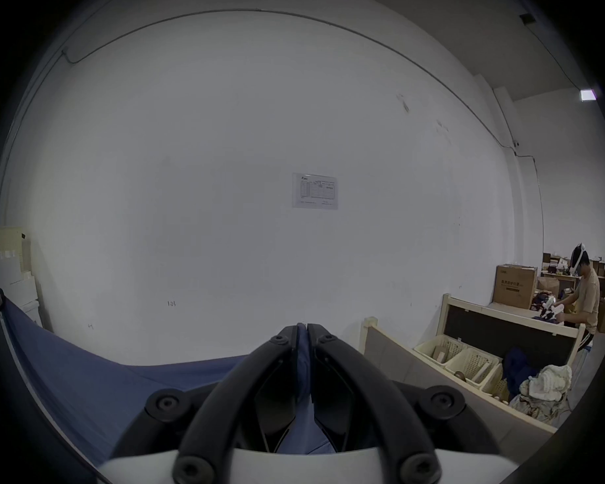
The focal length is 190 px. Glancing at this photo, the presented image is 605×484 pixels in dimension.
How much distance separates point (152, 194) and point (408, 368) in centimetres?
126.6

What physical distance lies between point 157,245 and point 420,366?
3.752 feet

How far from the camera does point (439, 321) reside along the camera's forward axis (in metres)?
1.144

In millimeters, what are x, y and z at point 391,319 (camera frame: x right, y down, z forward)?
(539, 467, 986)

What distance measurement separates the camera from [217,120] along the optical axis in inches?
27.81

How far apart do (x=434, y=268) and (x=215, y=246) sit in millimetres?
1351

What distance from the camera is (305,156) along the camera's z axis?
0.830 metres

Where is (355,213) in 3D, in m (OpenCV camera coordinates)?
(0.264, -0.145, 0.905)

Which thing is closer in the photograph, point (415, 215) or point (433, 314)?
point (415, 215)

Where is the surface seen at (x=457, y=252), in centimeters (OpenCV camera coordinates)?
(126.7, 7.8, 118.9)

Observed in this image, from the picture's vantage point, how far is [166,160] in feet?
2.143

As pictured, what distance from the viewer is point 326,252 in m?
0.864

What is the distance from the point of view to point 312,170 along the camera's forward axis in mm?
841

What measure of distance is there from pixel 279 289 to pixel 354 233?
45.0 cm

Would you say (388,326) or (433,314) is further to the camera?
(433,314)

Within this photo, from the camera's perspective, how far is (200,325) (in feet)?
2.323

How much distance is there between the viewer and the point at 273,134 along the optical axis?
78.3 centimetres

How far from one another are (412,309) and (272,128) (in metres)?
1.342

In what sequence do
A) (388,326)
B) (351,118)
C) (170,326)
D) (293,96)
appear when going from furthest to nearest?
(388,326) > (351,118) > (293,96) > (170,326)

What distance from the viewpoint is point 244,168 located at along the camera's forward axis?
2.479 ft

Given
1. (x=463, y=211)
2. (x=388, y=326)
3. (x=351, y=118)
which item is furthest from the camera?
(x=463, y=211)

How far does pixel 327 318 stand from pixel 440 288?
0.949 meters

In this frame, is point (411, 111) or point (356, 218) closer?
point (356, 218)
